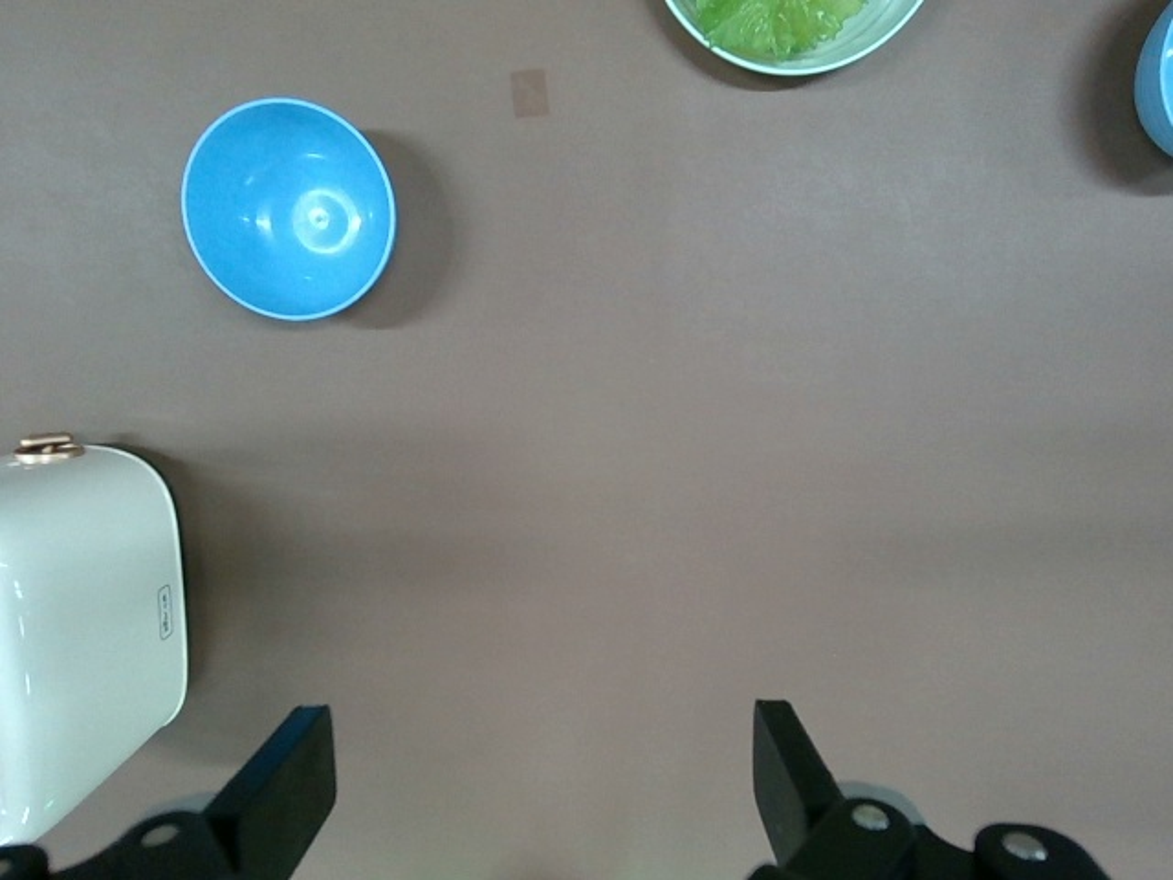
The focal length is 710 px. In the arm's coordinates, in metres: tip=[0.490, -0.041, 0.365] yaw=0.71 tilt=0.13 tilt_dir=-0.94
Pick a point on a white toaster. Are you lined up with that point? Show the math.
White toaster: pixel (74, 622)
Going straight down, the gripper lands at: (582, 423)
Gap right in the image ~ -0.310 m
Gap up in the image ~ -0.094 m
Image right, in the arm's axes = (cos(yaw), sin(yaw)) = (cos(0.71), sin(0.71)) = (0.758, 0.652)
Image up, in the arm's axes = (-sin(yaw), cos(yaw)) = (-0.652, 0.758)
Move = gap right * image right + gap up * image up = -0.310 * (0.758, 0.652) + (-0.094) * (-0.652, 0.758) = (-0.174, -0.273) m
Goal = tip + move = (0.490, -0.041) + (-0.174, -0.273) = (0.316, -0.314) m
Distance to move = sqrt((-0.174)**2 + (-0.273)**2) = 0.324 m
Lined up (within 0.02 m)? 0.324 >= 0.02, so no
